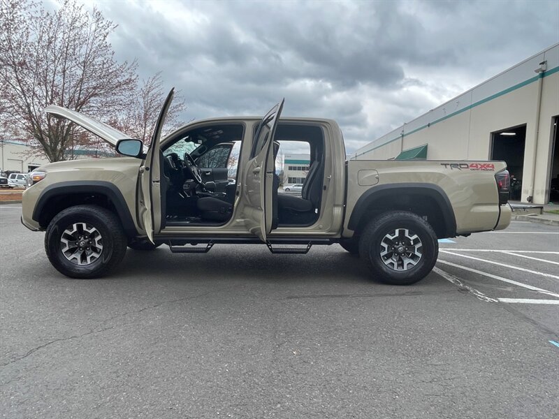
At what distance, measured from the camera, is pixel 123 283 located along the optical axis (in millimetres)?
4398

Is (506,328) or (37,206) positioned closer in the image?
(506,328)

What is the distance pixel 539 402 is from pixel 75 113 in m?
5.39

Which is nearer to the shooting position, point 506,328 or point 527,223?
point 506,328

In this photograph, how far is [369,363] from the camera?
8.73ft

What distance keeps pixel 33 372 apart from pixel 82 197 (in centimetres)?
266

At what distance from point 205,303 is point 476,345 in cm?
248

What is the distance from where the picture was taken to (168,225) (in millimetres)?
4586

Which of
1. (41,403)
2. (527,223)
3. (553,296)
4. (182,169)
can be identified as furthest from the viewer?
(527,223)

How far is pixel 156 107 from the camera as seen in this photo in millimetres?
20219

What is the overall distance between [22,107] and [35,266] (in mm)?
14245

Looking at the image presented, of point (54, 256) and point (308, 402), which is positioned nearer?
point (308, 402)

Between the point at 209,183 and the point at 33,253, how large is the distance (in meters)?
3.02

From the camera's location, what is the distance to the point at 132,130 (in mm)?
19141

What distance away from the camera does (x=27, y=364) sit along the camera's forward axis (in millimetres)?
2562

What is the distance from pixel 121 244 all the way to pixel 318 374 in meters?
2.97

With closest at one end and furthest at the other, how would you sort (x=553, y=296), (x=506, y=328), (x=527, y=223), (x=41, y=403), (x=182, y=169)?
(x=41, y=403) < (x=506, y=328) < (x=553, y=296) < (x=182, y=169) < (x=527, y=223)

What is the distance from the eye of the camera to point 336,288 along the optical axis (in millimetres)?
4406

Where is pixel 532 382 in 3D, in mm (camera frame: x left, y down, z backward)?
(-1673, 1146, -2461)

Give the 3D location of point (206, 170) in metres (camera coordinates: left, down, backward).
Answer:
(1.19, -0.63, -6.07)

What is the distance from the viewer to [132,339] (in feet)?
9.68

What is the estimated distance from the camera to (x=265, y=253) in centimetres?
638

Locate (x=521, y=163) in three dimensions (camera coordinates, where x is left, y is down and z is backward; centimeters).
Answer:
(-2092, -395, -3209)
